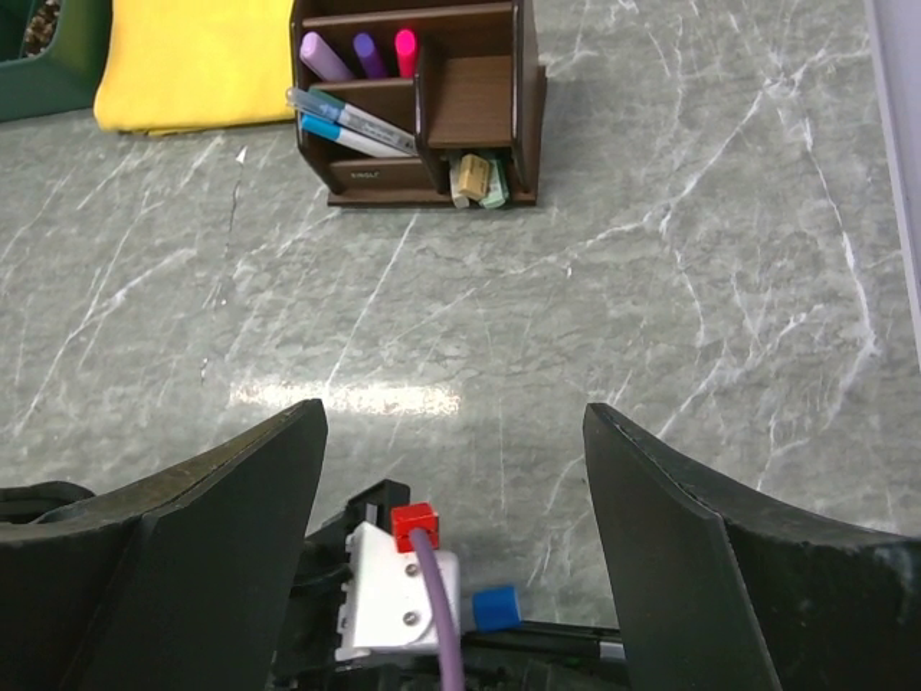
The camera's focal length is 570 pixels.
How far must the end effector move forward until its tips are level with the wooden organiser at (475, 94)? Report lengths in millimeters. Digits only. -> 358
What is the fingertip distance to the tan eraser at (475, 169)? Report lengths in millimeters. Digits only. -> 366
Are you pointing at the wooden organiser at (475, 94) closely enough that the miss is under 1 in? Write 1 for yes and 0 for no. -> 0
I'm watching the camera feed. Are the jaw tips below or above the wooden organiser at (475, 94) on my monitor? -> below
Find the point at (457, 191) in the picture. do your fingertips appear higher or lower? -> lower
